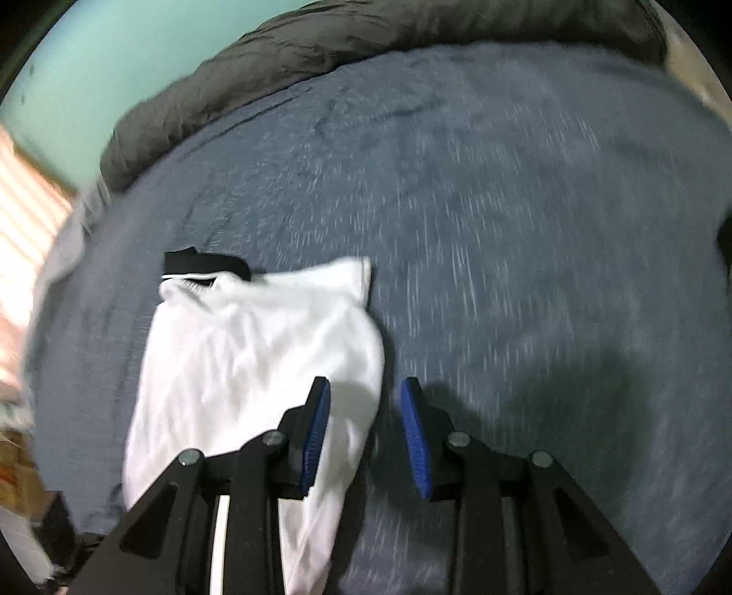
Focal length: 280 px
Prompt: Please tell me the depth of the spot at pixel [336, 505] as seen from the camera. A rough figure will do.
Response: Somewhere near 0.11 meters.

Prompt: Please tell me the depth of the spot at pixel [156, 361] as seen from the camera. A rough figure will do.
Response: Somewhere near 0.19 meters.

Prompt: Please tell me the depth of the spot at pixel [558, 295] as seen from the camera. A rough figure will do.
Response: Somewhere near 0.12 meters.

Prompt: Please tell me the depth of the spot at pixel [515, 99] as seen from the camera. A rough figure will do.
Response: Somewhere near 0.20 meters.

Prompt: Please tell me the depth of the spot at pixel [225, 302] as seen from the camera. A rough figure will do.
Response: Somewhere near 0.18 meters.

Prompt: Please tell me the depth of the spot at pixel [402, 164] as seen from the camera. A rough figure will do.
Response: Somewhere near 0.21 meters.

